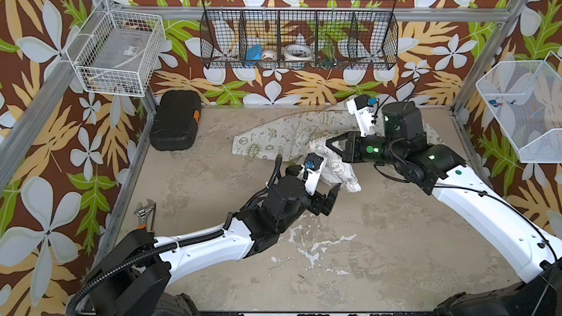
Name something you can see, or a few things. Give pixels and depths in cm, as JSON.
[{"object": "black tool case", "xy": [177, 116], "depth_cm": 112.4}]
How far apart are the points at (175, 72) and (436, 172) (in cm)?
94.5
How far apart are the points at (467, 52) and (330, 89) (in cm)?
47.9
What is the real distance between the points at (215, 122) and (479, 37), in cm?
95.0
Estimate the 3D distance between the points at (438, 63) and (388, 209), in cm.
55.1
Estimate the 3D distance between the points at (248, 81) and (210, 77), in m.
0.141
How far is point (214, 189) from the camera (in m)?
1.011
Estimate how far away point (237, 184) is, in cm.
102.0
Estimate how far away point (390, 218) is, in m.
0.951
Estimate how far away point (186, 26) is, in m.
1.007
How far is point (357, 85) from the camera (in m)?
1.197
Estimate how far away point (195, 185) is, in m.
1.020
